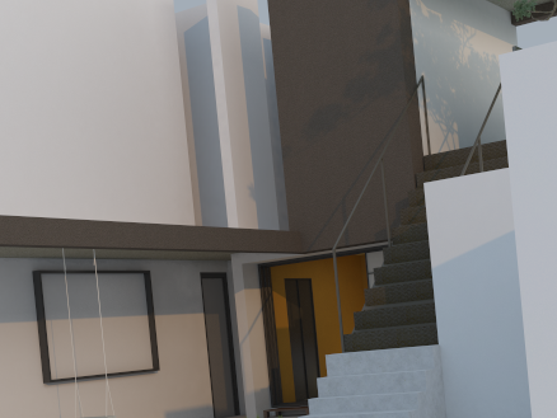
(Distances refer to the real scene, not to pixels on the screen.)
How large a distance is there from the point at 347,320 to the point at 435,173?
4438mm

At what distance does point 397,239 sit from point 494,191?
224 centimetres

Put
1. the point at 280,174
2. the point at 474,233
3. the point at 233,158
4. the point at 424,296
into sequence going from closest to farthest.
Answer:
the point at 474,233 < the point at 424,296 < the point at 233,158 < the point at 280,174

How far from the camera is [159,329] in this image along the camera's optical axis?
14398mm

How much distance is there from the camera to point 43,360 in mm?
12554

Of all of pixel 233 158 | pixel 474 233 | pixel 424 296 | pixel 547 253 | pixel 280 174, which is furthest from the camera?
pixel 280 174

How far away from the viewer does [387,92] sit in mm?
13314

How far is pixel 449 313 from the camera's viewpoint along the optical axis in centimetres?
1040

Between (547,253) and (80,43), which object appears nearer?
(547,253)

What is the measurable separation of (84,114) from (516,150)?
28.9 feet

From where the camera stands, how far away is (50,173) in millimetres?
13212

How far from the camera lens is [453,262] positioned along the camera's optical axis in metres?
10.4

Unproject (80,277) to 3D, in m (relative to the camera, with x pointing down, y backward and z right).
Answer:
(0.81, -13.32, -2.35)

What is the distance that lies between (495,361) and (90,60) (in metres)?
6.67

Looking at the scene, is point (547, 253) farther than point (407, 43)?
No

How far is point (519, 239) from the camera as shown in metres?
5.83

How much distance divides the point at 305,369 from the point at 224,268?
5.96 feet

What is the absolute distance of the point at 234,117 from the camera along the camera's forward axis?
15.1 m

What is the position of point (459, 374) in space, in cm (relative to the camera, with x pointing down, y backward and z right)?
(152, -1030, 167)

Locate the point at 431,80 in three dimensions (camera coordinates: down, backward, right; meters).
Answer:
(-1.51, -13.81, 1.82)

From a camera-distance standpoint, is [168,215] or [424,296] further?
[168,215]

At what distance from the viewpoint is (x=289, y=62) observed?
14085mm

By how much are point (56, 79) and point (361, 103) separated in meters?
3.61
